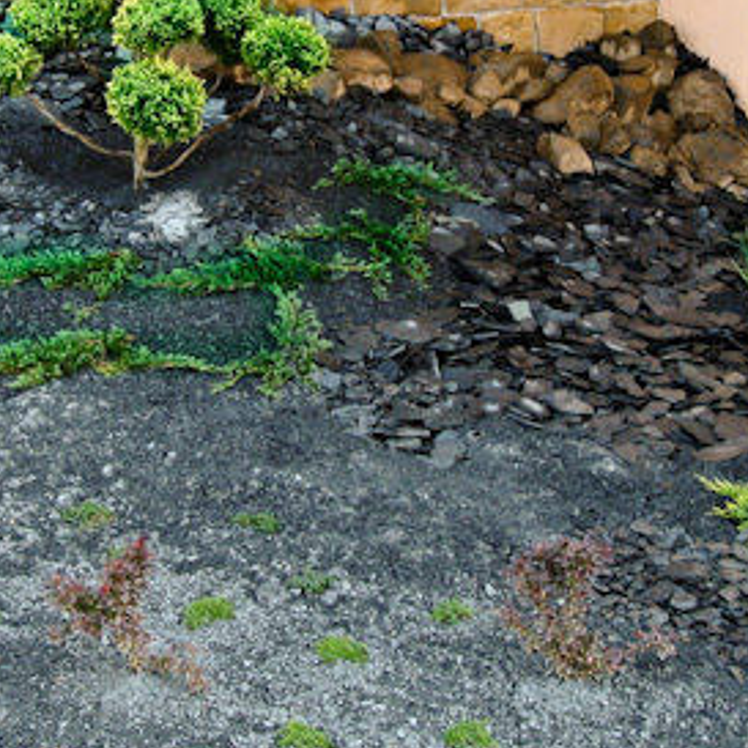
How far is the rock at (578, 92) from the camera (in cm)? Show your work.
Edges: (532, 110), (614, 86)
Real size ≈ 40.1 cm
Size in the image = √((614 - 532)² + (110 - 86)²) = 85 px
Focal length ≈ 1770 px
Distance from the camera = focal length × real size / size in the image = 1770 × 40.1 / 85 = 835.0 cm
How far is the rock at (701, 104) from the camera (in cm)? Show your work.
Edges: (667, 101), (733, 101)
Real size ≈ 31.5 cm
Size in the image = 733 - 667 = 66 px
Distance from the camera = focal length × real size / size in the image = 1770 × 31.5 / 66 = 844.8 cm
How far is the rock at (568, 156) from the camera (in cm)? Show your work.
Edges: (544, 132), (591, 174)
Real size ≈ 28.3 cm
Size in the image = √((591 - 544)² + (174 - 132)²) = 63 px
Distance from the camera = focal length × real size / size in the image = 1770 × 28.3 / 63 = 795.1 cm
